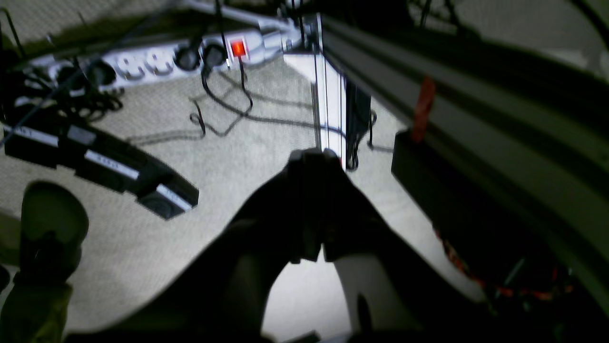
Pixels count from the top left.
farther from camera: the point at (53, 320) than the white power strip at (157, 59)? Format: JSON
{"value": true}

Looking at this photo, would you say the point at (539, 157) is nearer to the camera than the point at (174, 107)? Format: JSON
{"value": true}

